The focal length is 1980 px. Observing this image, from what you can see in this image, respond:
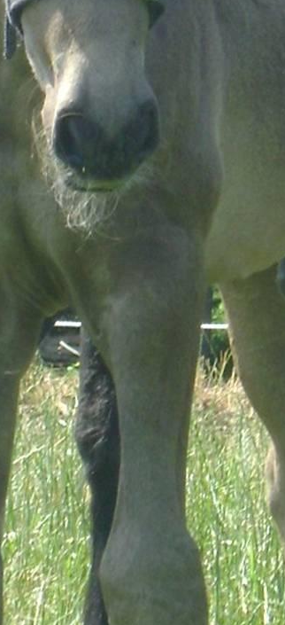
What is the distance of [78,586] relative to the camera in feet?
17.3

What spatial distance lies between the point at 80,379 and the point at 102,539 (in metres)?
0.39

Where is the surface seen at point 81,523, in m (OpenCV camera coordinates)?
(-0.18, 0.61, 5.80)

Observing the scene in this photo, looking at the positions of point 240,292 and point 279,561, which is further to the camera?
point 279,561

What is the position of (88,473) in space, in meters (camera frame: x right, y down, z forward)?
(-0.13, 0.39, 4.84)

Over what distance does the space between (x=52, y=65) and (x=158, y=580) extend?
0.78 metres

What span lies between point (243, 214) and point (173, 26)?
19.4 inches

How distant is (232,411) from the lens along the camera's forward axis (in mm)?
9260

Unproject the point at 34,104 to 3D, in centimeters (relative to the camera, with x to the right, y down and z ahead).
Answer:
(-17, -32, 309)

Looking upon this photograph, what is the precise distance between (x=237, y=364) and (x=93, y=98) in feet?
5.39

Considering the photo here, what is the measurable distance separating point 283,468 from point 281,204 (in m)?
0.77

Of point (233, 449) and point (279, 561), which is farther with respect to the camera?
point (233, 449)

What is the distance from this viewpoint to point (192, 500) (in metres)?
5.84

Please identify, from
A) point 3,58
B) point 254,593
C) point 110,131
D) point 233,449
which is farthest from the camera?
point 233,449

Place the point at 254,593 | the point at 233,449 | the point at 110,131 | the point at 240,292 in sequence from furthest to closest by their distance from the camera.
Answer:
the point at 233,449 > the point at 254,593 > the point at 240,292 > the point at 110,131

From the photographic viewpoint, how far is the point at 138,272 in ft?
9.93

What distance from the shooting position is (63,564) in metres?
5.36

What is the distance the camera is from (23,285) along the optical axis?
3.28 meters

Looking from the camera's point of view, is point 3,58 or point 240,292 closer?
point 3,58

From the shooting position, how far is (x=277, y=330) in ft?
13.7

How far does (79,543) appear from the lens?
555 centimetres

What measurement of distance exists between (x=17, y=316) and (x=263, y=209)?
545 millimetres

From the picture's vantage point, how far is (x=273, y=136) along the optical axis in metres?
3.57
